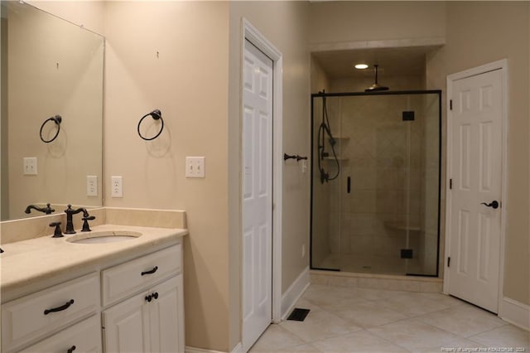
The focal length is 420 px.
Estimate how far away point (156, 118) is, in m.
2.455
